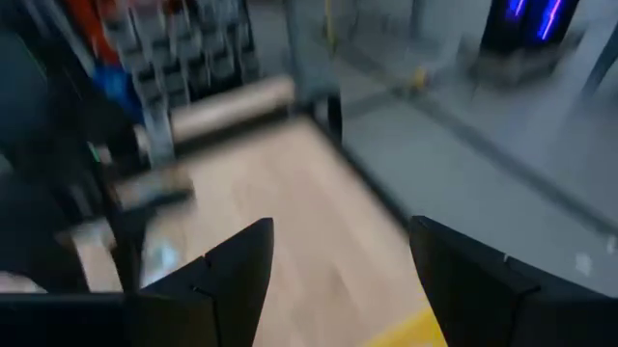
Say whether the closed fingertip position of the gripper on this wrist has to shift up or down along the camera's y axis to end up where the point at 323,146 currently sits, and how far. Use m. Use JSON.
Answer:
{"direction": "up", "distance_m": 0.075}

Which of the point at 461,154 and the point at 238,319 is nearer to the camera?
the point at 238,319

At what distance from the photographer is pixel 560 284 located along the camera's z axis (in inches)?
2.37

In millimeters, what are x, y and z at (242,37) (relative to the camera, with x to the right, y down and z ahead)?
(-461, -959, 2143)

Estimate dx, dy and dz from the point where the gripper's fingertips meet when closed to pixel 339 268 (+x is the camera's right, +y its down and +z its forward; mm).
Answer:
(29, 106, 314)

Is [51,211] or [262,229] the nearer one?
[262,229]

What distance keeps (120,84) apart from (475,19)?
319.3 centimetres

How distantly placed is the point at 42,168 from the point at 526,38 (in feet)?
8.54

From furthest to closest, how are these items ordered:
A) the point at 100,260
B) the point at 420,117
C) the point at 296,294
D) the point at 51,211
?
1. the point at 420,117
2. the point at 100,260
3. the point at 296,294
4. the point at 51,211

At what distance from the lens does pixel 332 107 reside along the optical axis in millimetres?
713

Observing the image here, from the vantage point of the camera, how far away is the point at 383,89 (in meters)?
2.36

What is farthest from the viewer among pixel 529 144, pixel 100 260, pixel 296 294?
pixel 529 144

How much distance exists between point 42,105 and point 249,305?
213 millimetres

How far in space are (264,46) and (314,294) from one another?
320.2 centimetres

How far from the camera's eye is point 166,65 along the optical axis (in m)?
2.07

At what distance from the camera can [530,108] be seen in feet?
6.48

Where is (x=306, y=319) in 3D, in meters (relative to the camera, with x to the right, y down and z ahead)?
(-0.004, 0.175, 0.381)

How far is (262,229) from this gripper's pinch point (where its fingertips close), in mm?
31

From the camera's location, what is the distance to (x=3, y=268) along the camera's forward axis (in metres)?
0.21

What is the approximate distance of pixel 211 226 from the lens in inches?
19.79

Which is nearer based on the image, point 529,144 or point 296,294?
point 296,294

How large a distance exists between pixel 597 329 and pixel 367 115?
7.136 feet

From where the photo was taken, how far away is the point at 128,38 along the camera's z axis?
1.91 metres

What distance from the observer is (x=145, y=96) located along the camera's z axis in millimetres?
2142

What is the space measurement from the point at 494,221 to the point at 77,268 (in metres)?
1.57

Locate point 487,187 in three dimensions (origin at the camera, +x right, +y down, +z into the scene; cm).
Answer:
(89.4, 5.7, 156.7)

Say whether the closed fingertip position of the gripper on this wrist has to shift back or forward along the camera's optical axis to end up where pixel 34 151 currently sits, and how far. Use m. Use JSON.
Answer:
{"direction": "forward", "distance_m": 0.105}
